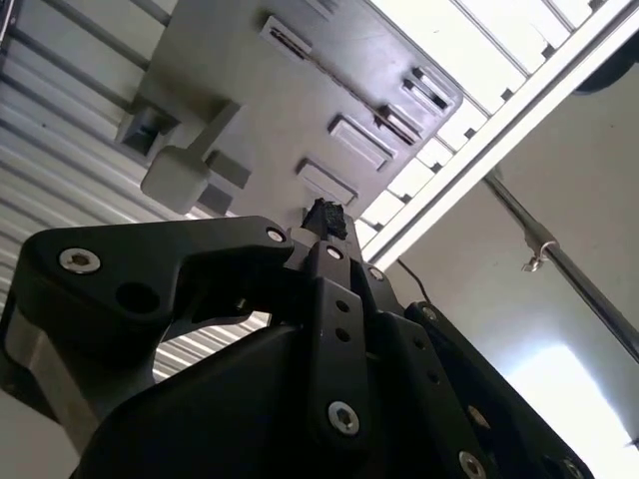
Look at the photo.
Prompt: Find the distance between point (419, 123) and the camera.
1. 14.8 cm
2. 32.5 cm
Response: 2

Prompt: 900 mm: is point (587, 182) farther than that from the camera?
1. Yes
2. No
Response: 1

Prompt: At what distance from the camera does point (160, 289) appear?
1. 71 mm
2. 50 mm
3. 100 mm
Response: 1

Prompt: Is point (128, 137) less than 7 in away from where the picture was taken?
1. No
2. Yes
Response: 1

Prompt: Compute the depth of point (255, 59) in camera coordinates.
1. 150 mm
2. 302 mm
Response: 2

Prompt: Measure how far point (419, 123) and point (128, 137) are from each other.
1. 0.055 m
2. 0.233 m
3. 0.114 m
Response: 2

